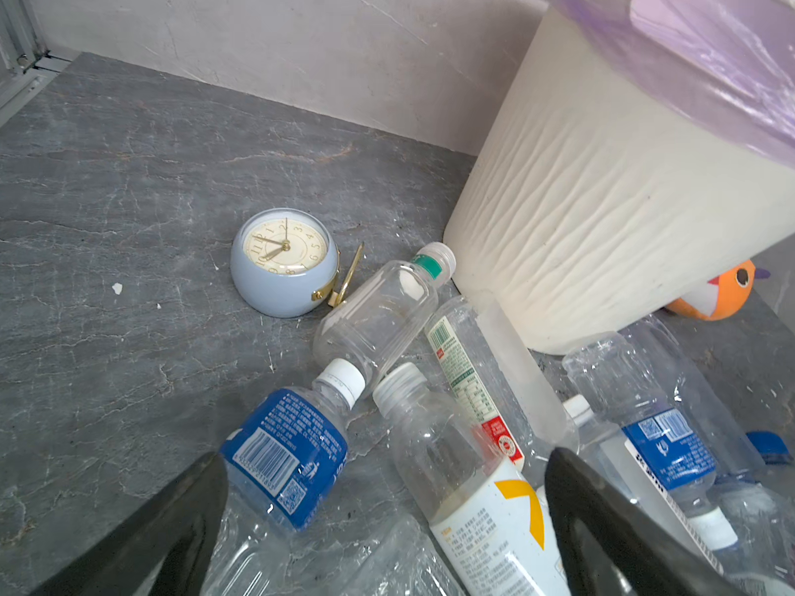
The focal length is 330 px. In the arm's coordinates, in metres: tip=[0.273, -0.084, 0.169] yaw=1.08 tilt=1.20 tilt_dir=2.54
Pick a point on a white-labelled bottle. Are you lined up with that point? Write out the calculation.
White-labelled bottle: at (489, 522)
Spot straight below the gripper: (312, 543)
Error right in the image ≈ 0.090 m
Error up in the image ≈ 0.004 m
Image right, in the arm's axes = (cos(yaw), sin(yaw)) = (cos(1.08), sin(1.08)) = (0.471, 0.882)
Image up, in the arm's axes = (-sin(yaw), cos(yaw)) = (-0.882, 0.471)
Move = error right × image right + error up × image up = 0.090 × (0.471, 0.882) + 0.004 × (-0.882, 0.471) = (0.039, 0.081) m
New position = tip + move = (0.273, -0.084) + (0.039, 0.081) = (0.312, -0.003) m
Length of the move = √(0.039² + 0.081²) = 0.090 m
Lined up (within 0.02 m)? 0.090 ≥ 0.02, so no
